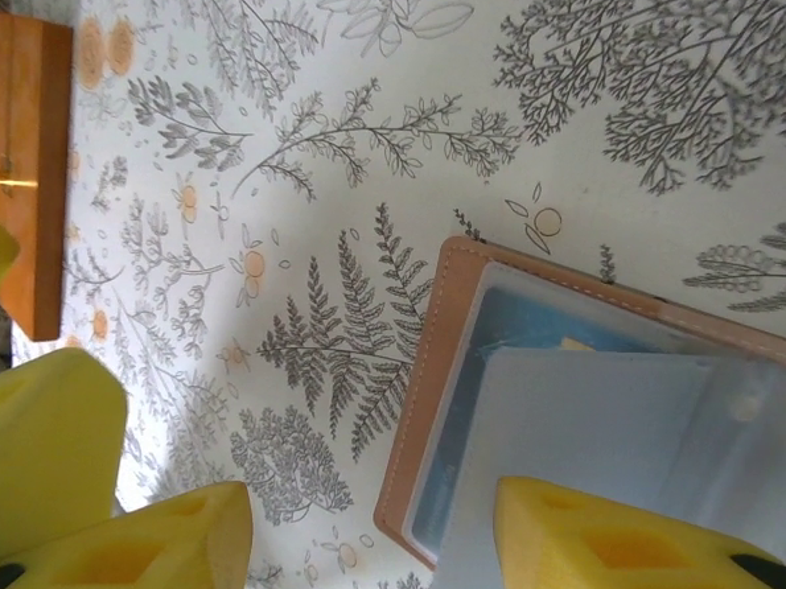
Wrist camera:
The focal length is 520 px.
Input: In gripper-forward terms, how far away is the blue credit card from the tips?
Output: 2.2 inches.
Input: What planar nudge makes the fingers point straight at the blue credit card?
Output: Right by 1.6 inches and up by 0.3 inches.
